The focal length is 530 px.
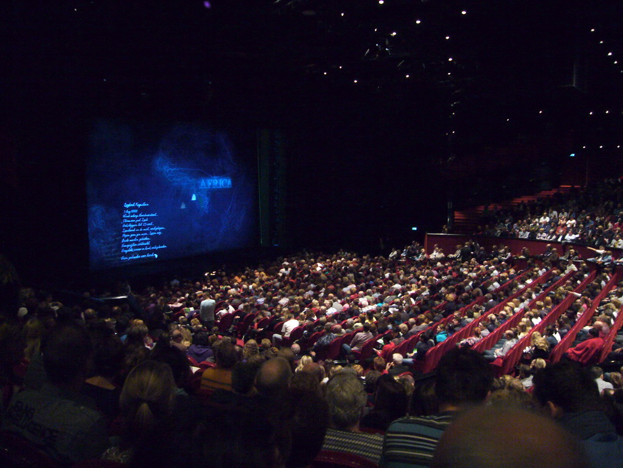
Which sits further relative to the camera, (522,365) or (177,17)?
(177,17)

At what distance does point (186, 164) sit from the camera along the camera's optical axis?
15586mm

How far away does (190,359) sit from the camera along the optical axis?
575 cm

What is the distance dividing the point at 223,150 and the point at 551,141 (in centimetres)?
1583

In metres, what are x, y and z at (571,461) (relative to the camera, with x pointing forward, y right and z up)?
(1.06, 0.52, -0.46)

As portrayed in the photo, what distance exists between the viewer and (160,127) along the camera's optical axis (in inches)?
582

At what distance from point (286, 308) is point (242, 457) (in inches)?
346

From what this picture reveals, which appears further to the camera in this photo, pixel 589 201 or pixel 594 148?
pixel 594 148

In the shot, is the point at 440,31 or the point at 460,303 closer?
the point at 460,303

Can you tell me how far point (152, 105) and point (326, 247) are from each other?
28.9 ft

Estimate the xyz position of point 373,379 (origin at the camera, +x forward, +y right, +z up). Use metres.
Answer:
(4.61, 0.54, -1.26)

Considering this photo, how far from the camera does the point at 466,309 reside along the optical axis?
32.5ft

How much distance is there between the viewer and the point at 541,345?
21.8 feet

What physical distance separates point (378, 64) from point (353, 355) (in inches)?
377

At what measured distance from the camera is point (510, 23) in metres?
13.5

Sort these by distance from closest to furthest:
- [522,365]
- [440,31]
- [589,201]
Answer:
[522,365], [440,31], [589,201]

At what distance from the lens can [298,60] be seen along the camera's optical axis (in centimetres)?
1393

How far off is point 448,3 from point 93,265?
10.2m

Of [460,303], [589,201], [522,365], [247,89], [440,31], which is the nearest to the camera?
[522,365]

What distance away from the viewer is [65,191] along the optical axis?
11.9 meters

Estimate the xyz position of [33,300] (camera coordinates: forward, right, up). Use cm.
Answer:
(825, -433, -104)

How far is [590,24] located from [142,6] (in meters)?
11.0

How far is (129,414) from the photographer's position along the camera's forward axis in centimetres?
203
